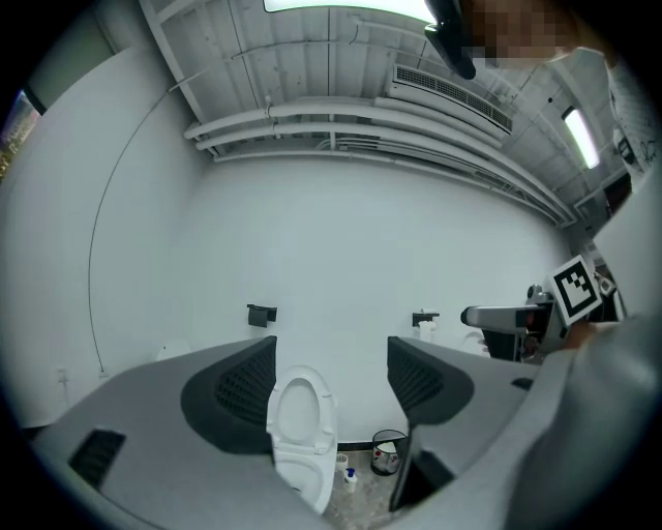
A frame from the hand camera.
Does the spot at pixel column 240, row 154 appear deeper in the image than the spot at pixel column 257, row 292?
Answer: yes
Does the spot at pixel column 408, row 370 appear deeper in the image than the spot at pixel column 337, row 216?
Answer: no
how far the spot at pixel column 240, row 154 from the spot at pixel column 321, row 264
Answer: about 1460 millimeters
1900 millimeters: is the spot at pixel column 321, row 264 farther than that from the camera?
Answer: no
